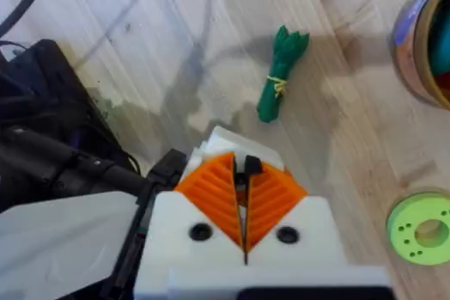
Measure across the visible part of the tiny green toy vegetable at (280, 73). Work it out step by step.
Real size ≈ 9.8 cm
Edges: (265, 122), (294, 30)
Size in pixels = √((294 - 265)² + (122 - 30)²) = 96 px
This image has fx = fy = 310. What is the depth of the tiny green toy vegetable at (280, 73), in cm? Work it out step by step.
Depth = focal length · real size / size in pixels = 310 · 9.8 / 96 = 31.6 cm
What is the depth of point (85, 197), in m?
0.18
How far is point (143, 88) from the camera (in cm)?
37.6
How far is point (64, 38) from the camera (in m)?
0.37
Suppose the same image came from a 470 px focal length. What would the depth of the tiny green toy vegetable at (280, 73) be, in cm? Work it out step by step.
Depth = focal length · real size / size in pixels = 470 · 9.8 / 96 = 48.0 cm
